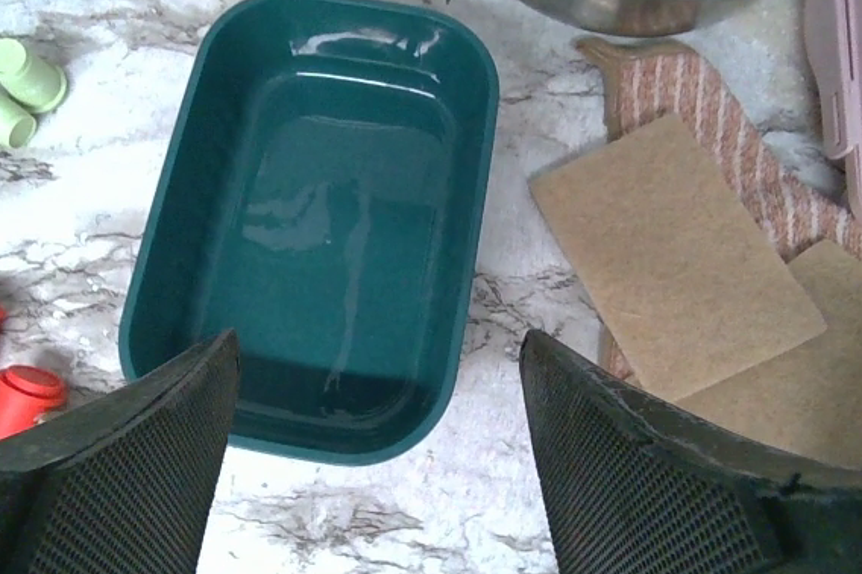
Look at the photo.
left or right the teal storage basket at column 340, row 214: left
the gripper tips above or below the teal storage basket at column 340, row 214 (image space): below
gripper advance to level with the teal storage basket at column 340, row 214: 181 millimeters
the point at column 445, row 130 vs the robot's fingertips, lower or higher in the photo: higher
